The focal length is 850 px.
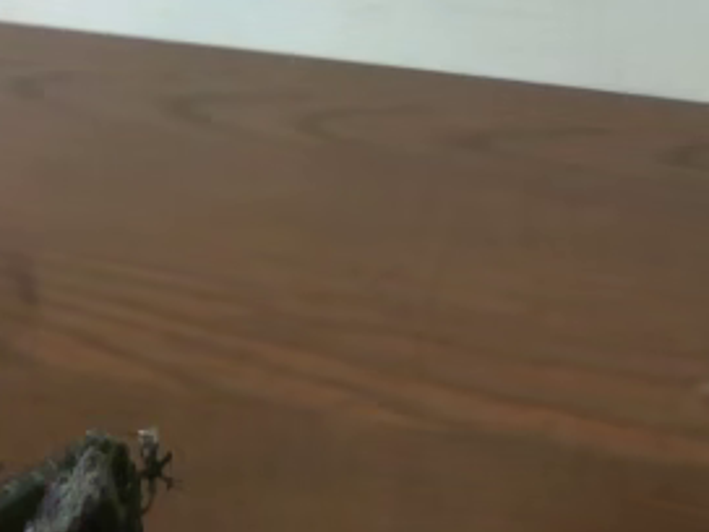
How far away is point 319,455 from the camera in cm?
32.5

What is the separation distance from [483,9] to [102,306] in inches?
12.85

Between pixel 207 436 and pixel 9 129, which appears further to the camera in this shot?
pixel 9 129

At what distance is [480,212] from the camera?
455 mm

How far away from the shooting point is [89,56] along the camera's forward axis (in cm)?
65.4

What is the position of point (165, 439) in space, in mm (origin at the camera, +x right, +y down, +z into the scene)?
(-67, 63, 339)

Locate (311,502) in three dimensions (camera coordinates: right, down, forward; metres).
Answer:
(-0.013, 0.081, 0.309)

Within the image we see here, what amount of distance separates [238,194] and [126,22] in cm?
27.1

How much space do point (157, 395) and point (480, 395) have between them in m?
0.13

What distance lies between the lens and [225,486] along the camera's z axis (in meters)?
0.32

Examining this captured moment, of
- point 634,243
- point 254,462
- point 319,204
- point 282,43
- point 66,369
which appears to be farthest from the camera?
point 282,43

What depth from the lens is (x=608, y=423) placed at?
323mm

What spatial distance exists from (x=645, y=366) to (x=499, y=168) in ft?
0.59

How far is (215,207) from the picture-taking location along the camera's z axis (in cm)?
47.1

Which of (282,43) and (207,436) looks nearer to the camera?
(207,436)

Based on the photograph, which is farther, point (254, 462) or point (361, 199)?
point (361, 199)

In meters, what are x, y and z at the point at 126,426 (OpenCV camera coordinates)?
(-0.082, 0.059, 0.347)

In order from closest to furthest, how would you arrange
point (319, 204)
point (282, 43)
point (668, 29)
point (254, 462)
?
1. point (254, 462)
2. point (319, 204)
3. point (668, 29)
4. point (282, 43)

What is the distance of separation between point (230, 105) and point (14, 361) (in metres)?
0.25

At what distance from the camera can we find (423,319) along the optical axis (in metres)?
0.38

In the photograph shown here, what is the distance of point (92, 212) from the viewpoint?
18.70 inches

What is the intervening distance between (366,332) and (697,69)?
0.33 m

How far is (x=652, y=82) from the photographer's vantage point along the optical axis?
56.3 centimetres
